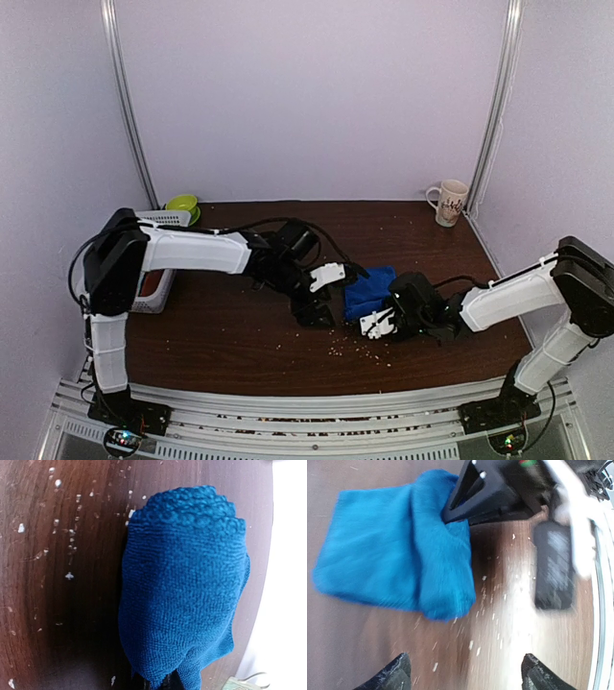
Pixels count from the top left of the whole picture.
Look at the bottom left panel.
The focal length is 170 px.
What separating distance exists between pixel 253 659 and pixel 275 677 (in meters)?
0.11

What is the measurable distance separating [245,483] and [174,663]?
252mm

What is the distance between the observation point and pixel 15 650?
54 mm

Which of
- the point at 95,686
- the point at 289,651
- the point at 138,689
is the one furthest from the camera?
the point at 289,651

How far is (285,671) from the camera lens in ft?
1.29

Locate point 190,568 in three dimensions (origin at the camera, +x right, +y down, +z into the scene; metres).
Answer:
(0.014, -0.002, 0.064)

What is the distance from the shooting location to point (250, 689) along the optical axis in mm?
355

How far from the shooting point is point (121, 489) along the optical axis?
0.08m

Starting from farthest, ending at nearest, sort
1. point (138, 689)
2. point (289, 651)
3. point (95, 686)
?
point (289, 651) → point (95, 686) → point (138, 689)

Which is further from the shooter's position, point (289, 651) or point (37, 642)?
point (289, 651)

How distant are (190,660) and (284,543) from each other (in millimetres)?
530

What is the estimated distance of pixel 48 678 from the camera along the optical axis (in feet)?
0.22

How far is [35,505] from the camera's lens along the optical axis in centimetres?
5.2

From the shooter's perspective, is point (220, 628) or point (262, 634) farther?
point (262, 634)

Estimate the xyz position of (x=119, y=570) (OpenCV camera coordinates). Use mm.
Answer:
(-18, -2, 88)

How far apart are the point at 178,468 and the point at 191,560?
3.09 inches

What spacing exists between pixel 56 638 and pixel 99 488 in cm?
7.2

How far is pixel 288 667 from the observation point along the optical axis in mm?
389

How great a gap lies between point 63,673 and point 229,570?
95 millimetres

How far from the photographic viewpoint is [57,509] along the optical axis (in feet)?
0.20

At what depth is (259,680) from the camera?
45.1 centimetres

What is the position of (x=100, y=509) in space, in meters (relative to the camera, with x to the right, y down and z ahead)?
(-0.024, -0.030, 0.073)
